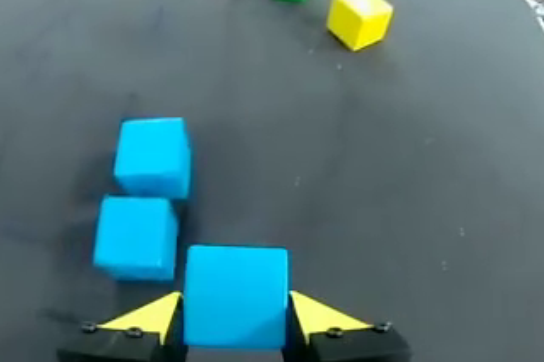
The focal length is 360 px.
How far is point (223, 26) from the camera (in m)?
0.246
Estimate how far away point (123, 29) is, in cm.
25.0
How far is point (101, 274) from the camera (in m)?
0.163
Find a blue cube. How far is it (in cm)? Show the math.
Position in the image: (235, 286)
Edges: (183, 295), (287, 298)
Size in the image = √((287 − 183)² + (298 − 295)²) = 104 px
True size ≈ 3.0 cm
Depth = focal length × true size / size in the image = 360 × 3.0 / 104 = 10.4 cm
